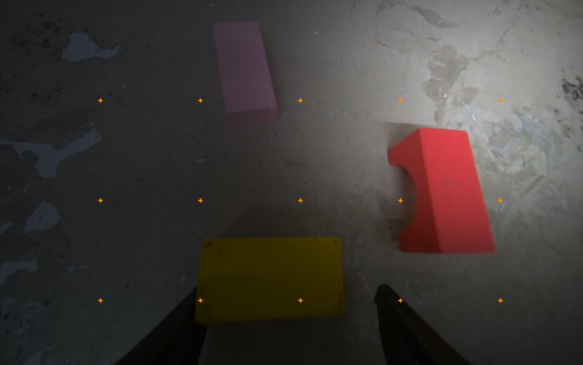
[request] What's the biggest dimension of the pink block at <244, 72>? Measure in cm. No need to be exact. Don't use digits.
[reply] Six centimetres
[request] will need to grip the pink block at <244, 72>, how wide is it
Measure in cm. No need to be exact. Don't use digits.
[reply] Three centimetres
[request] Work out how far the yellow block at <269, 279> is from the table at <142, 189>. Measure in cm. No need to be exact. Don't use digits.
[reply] Eight centimetres
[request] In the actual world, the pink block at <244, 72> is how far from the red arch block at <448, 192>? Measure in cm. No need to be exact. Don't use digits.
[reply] Twelve centimetres
